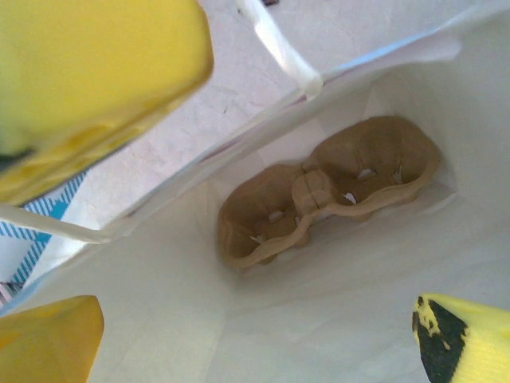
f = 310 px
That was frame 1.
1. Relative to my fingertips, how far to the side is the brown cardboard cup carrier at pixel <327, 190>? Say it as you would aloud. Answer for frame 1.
Right: seven centimetres.
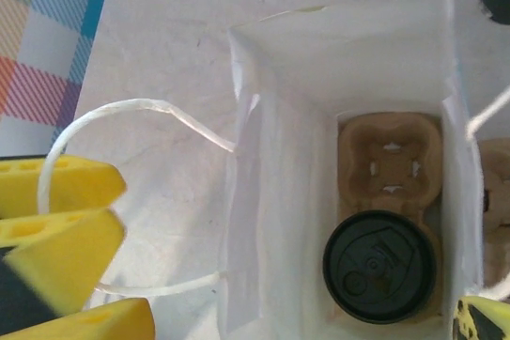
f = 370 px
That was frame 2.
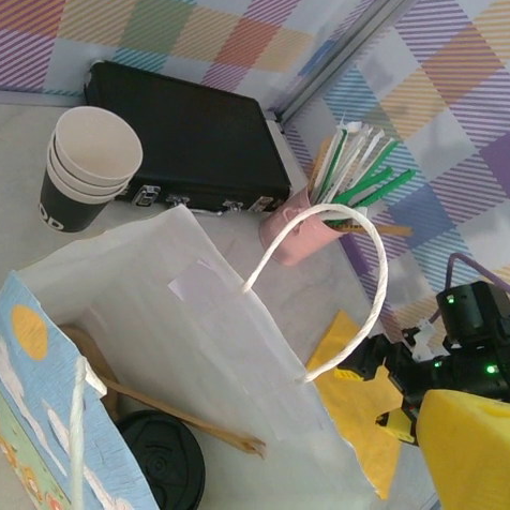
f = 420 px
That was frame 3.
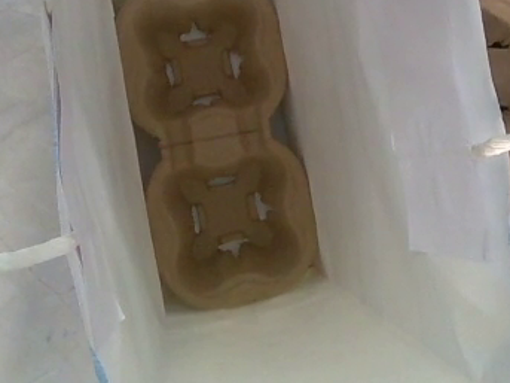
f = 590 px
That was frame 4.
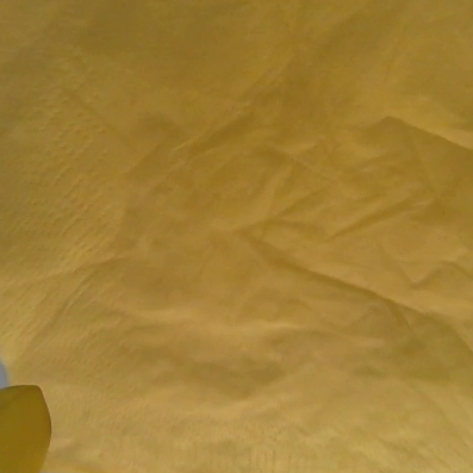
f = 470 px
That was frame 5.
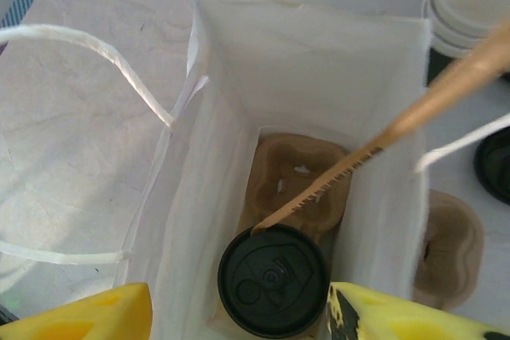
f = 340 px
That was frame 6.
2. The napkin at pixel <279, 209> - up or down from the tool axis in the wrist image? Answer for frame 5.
Up.
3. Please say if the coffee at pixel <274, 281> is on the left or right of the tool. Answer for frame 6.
Right.
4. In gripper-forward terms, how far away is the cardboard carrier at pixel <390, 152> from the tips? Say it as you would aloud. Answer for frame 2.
Thirty-two centimetres.
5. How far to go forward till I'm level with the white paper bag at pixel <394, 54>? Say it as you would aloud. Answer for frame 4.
Thirteen centimetres.
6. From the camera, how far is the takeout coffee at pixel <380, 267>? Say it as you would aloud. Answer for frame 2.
Twenty-eight centimetres.
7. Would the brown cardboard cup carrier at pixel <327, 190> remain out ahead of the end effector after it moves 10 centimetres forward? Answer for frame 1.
Yes.
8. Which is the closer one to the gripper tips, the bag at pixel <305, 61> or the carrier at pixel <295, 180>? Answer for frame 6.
The bag.
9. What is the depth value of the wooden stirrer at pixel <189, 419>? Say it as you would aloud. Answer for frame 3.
Thirty-four centimetres.
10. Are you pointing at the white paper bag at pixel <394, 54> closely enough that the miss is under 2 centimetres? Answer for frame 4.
No.
